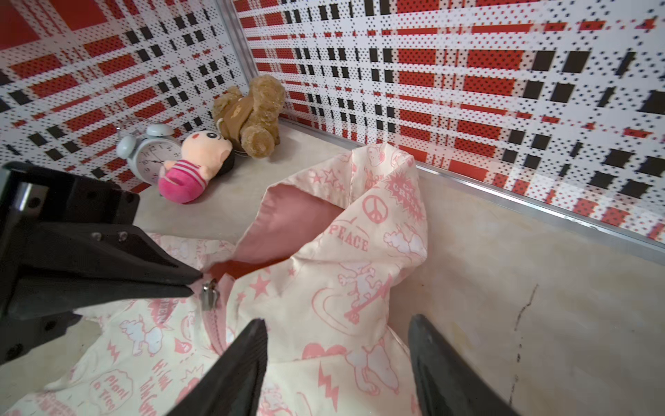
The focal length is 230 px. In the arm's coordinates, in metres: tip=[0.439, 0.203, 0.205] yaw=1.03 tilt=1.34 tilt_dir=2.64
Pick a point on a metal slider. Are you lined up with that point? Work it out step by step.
Metal slider: at (209, 293)
Where the gripper would land, going straight down: (356, 400)
Gap right in the image ≈ -0.091 m
Gap up in the image ≈ 0.042 m
Image right, in the arm's axes = (cos(yaw), sin(yaw)) = (cos(1.03), sin(1.03)) = (0.515, 0.857)
Image up, in the arm's axes = (-sin(yaw), cos(yaw)) = (-0.857, 0.515)
Move = gap right × image right + gap up × image up = -0.091 × (0.515, 0.857) + 0.042 × (-0.857, 0.515) = (-0.083, -0.056) m
Goal = tip + move = (0.439, 0.203) + (-0.083, -0.056) = (0.356, 0.147) m
Distance to move = √((-0.083)² + (-0.056)²) = 0.100 m
Lined up (within 0.02 m)? 0.100 ≥ 0.02, so no
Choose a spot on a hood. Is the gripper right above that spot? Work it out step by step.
Hood: at (377, 201)
Where the gripper would land, going straight down: (356, 400)
Gap right in the image ≈ 0.034 m
Gap up in the image ≈ 0.152 m
Image right, in the arm's axes = (cos(yaw), sin(yaw)) = (cos(1.03), sin(1.03)) = (0.515, 0.857)
Image up, in the arm's axes = (-sin(yaw), cos(yaw)) = (-0.857, 0.515)
Move = gap right × image right + gap up × image up = 0.034 × (0.515, 0.857) + 0.152 × (-0.857, 0.515) = (-0.113, 0.107) m
Goal = tip + move = (0.439, 0.203) + (-0.113, 0.107) = (0.326, 0.310) m
Distance to move = √((-0.113)² + 0.107²) = 0.156 m
Lined up (within 0.02 m)? 0.156 ≥ 0.02, so no
